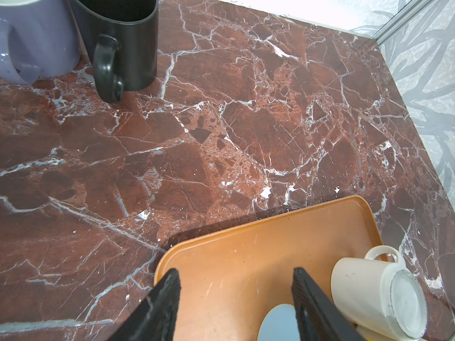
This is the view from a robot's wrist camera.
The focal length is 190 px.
Prompt: Ignoring the half of the frame that the purple mug @ x=28, y=30 is in, which half remains to look at, right or left?
Response: Right

Prompt: Keeping the white mug @ x=378, y=296 visible while masking the purple mug @ x=28, y=30, from which side of the image should a card slide in: right or left?
Response: Left

Prompt: Would the centre of the photo get closer to the black mug @ x=117, y=25 if the black mug @ x=117, y=25 were nudged slightly leftward?
Response: No

Prompt: Would telling the robot to swing its gripper rightward in the camera frame send it away from it or toward it, with respect to the white mug @ x=378, y=296?
Response: Toward it

Prompt: With sorted(objs, key=lambda o: -o.x), would the black mug @ x=117, y=25 appear before or after a detection at the image's centre column?
Response: After

